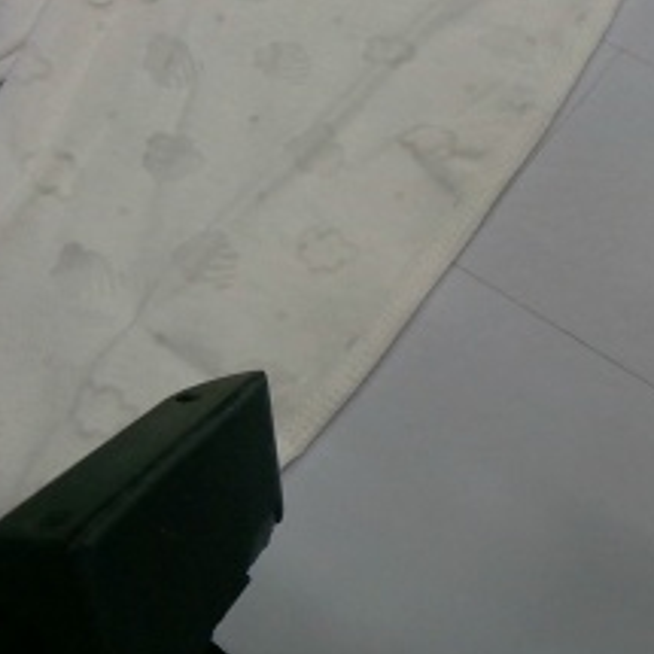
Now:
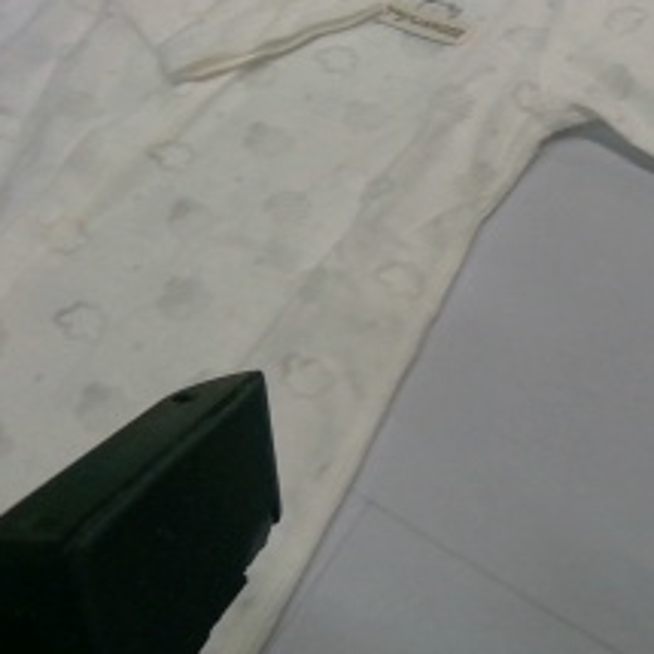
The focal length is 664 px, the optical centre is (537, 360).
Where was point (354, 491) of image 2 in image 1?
[606, 40]
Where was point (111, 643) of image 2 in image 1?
on the gripper
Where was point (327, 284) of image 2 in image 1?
out of view
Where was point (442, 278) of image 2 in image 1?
out of view
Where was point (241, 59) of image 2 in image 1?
out of view
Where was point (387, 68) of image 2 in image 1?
out of view
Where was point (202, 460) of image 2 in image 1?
on the gripper
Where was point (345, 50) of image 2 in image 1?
out of view
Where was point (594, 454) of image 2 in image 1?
out of view
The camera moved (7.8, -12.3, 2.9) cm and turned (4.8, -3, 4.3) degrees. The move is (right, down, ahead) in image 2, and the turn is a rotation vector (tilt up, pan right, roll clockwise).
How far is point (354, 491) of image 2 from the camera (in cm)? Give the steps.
Match in image 1: (606, 40)
Lens distortion: small
With the camera's turn undone = (606, 40) rotated by (-4.8, 3, -4.3) degrees = (617, 99)
Disparity in y = 99 - 491 = -392 px
Pixels from centre = 99 - 360 = -261 px
Depth = (focal length · move down - pixels from centre · move ahead) / disparity = (664 · (-12.3) - (-261) · 2.9) / (-392) = (-8167.2 - (-756.9)) / (-392) = -7410.3 / (-392) = 18.9 cm
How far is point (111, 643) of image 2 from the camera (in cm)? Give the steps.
Match in image 1: it moves with the camera, so can't triangulate
Estimated depth ≈ 5.9 cm
